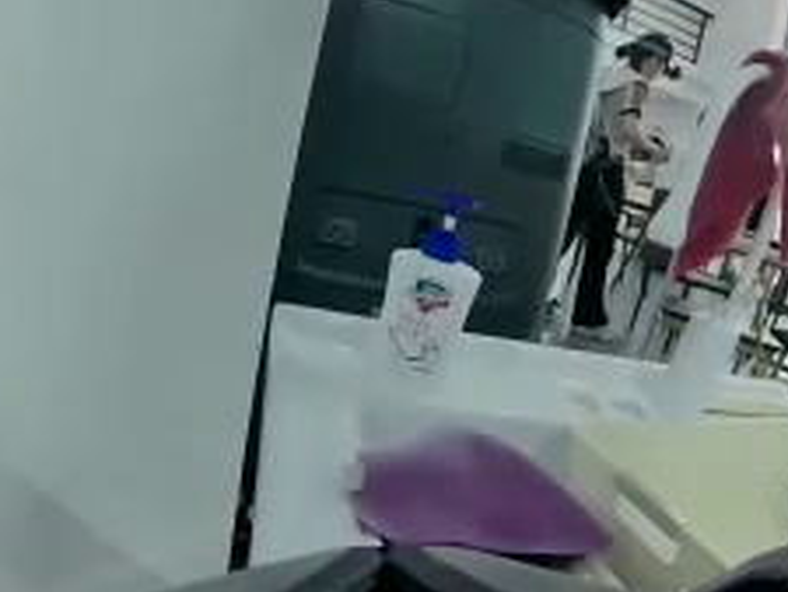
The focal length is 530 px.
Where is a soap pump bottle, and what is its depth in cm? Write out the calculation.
Location: (436, 288)
Opposite edges: (401, 375), (460, 199)
Apparent size = √((460 − 401)² + (375 − 199)²) = 186 px
Real size ≈ 15.3 cm
Distance from the camera = focal length × real size ÷ apparent size = 530 × 15.3 ÷ 186 = 43.6 cm
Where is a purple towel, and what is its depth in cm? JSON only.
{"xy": [457, 488], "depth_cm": 29.9}
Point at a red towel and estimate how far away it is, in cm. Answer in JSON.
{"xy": [761, 138], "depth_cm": 36.4}
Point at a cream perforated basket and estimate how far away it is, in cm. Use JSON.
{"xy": [691, 537], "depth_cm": 29.9}
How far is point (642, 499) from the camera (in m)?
0.339
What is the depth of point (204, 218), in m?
0.273
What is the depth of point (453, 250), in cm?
42.5
